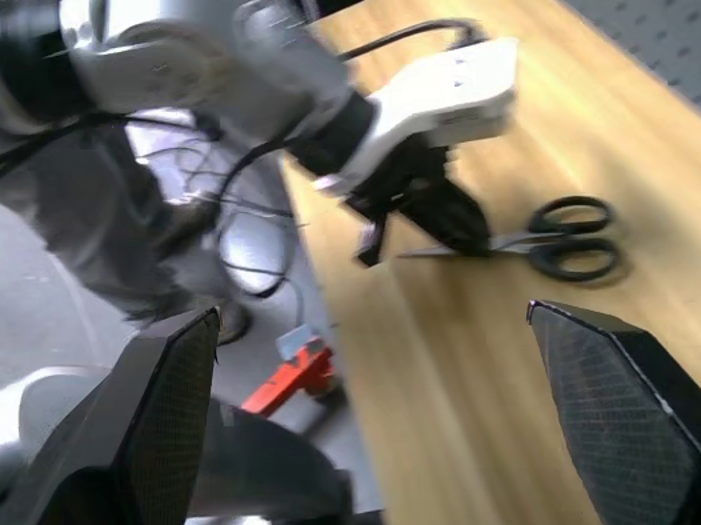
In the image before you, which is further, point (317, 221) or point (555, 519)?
point (317, 221)

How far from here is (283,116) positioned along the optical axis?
26.7 cm

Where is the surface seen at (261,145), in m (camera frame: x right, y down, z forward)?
(-0.048, -0.063, 0.284)

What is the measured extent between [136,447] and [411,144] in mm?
243

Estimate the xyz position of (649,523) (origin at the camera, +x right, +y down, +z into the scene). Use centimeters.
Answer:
(3.9, 3.4, 6.9)

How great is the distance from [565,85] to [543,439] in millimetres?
281

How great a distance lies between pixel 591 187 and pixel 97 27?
313mm

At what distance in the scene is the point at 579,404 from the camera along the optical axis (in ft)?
0.289

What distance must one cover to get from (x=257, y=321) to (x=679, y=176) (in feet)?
3.320

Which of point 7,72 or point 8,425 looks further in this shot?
point 8,425

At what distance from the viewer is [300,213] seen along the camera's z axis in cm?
42.4

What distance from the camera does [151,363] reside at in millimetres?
74

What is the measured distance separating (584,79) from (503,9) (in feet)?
0.441

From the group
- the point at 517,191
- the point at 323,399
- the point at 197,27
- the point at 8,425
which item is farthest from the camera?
the point at 323,399

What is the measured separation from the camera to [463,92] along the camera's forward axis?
0.261 metres

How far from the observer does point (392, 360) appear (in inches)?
13.33

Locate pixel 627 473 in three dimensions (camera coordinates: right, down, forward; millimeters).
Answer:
(39, 30, 74)

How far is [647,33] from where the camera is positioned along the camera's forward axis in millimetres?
394

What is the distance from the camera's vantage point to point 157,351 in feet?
0.252

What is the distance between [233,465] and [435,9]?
48.0 cm

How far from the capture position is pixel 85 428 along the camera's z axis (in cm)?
6.3

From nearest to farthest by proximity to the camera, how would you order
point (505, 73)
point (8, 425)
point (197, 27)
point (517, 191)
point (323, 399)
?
1. point (197, 27)
2. point (505, 73)
3. point (8, 425)
4. point (517, 191)
5. point (323, 399)

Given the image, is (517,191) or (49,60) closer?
(49,60)
